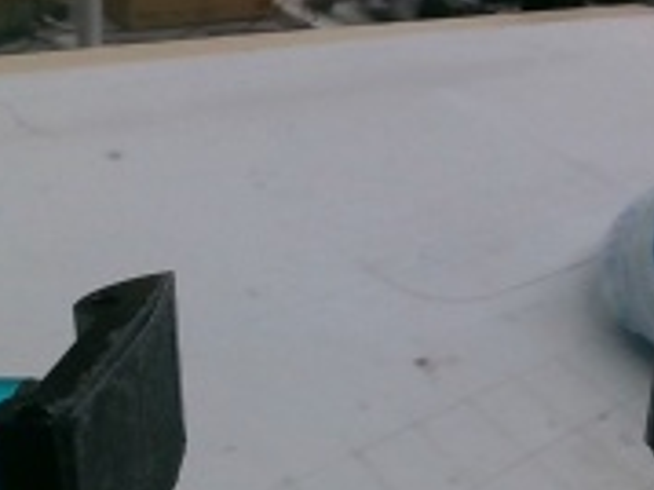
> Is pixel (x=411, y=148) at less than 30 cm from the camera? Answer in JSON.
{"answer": false}
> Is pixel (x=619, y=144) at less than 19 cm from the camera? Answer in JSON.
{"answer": false}
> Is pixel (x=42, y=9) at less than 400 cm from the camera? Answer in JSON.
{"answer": true}
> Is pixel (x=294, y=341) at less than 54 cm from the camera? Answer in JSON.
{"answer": true}
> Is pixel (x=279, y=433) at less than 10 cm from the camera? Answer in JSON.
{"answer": false}
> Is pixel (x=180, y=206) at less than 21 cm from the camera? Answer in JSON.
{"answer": false}
